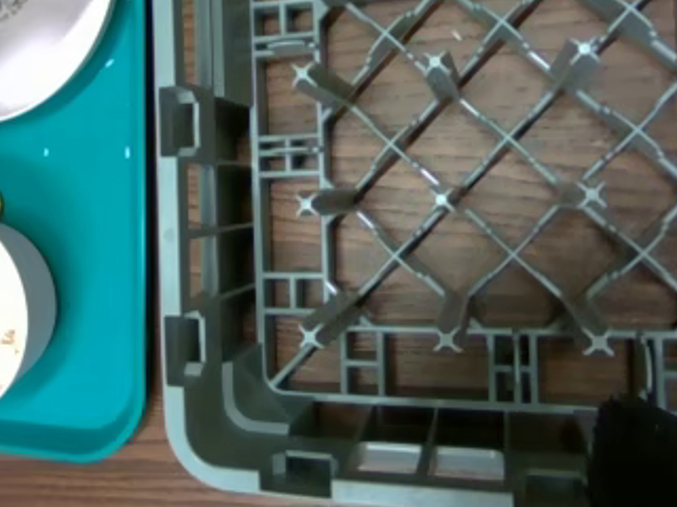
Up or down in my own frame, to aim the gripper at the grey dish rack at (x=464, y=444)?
The gripper should go down.

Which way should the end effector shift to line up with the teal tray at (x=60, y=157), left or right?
The teal tray at (x=60, y=157)? left.

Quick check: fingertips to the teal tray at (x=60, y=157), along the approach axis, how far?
Something like 31.0 centimeters.

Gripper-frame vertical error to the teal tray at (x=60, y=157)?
It's 9.1 centimeters down in the gripper's frame.

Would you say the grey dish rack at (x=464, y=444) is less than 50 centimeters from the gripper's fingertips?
yep

